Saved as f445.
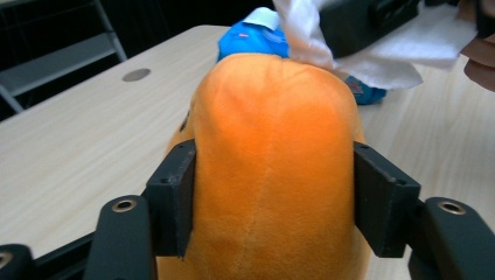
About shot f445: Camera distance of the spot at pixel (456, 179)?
around 7.8 inches

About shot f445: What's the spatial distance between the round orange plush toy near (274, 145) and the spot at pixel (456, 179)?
around 7.8 inches

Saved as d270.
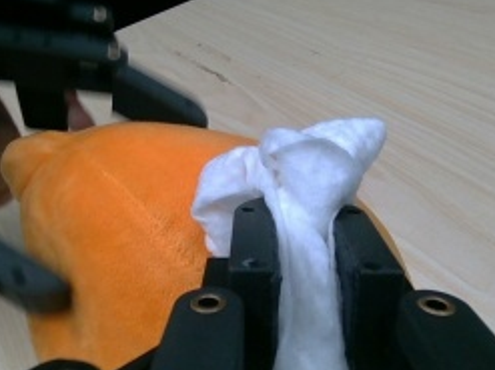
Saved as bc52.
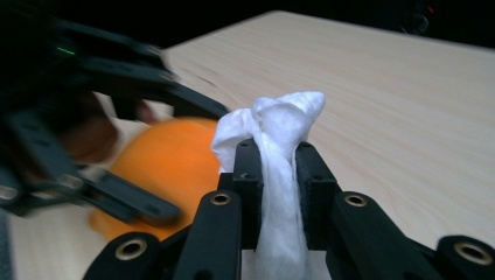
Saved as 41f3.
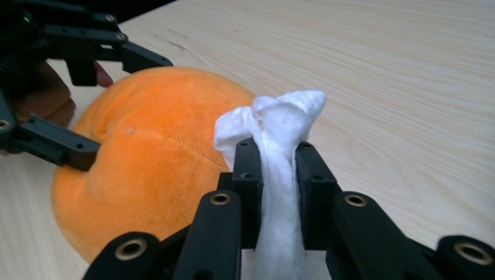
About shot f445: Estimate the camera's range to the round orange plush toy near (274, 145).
around 3.2 inches

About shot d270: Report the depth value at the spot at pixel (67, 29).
around 6.9 inches

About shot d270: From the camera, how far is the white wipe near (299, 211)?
around 3.7 inches

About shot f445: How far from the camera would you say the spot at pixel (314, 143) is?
around 3.2 inches

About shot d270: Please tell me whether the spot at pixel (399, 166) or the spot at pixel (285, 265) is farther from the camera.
the spot at pixel (399, 166)

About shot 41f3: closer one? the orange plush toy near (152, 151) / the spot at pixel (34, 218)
the orange plush toy near (152, 151)

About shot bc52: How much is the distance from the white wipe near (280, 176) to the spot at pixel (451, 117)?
around 11.1 inches

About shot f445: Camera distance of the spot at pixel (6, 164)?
around 11.9 inches

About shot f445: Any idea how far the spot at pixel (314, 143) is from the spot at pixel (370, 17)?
around 2.5 inches

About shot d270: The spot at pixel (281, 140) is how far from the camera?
around 4.0 inches

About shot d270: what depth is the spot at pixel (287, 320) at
around 3.2 inches

